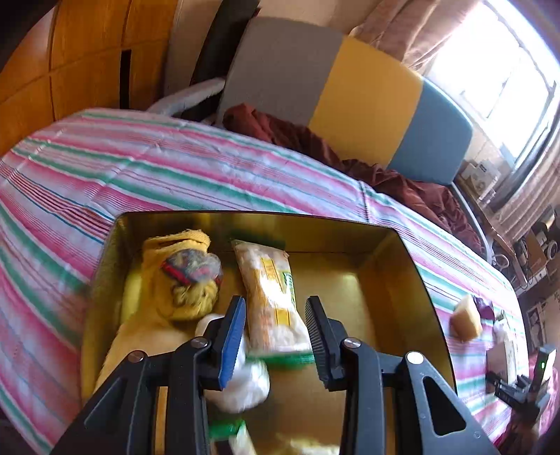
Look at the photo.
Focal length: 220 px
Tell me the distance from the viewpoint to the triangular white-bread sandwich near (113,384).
triangular white-bread sandwich not found
what's the real distance pixel (361,120) to pixel (317,94)
around 20 cm
